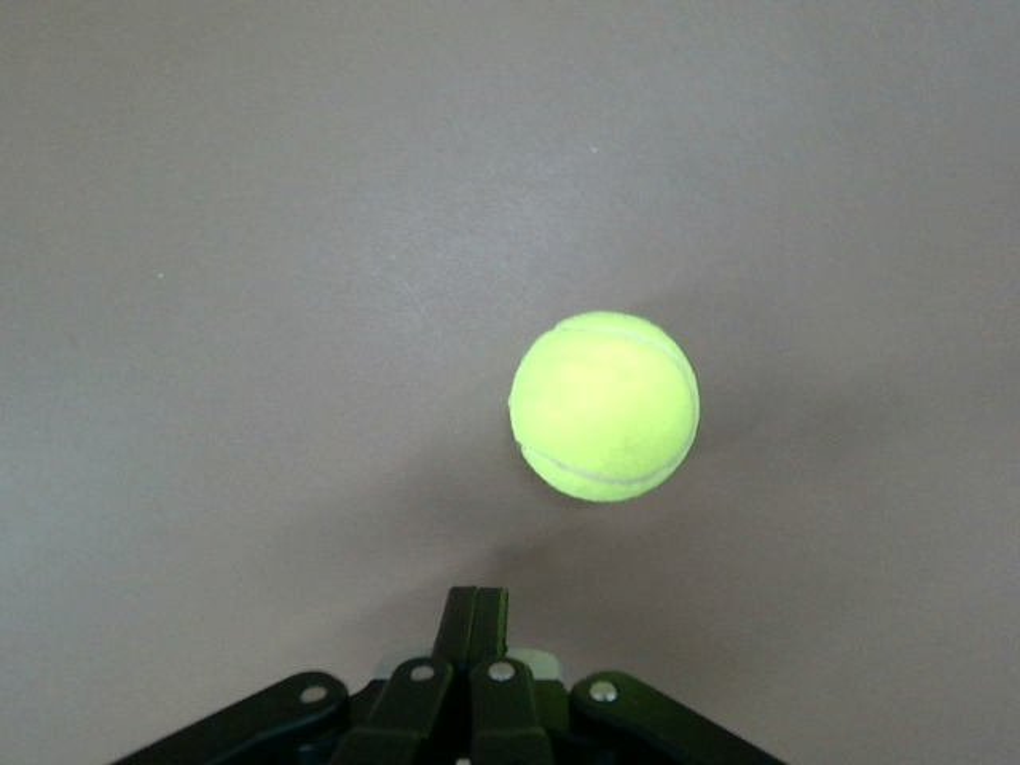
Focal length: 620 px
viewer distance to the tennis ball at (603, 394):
19 centimeters
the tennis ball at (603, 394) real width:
6 centimeters
